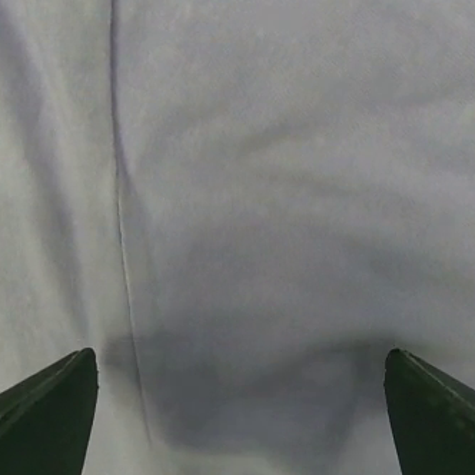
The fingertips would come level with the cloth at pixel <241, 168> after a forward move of 0.040 meters.
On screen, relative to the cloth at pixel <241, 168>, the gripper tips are lower.
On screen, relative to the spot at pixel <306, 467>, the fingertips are higher.
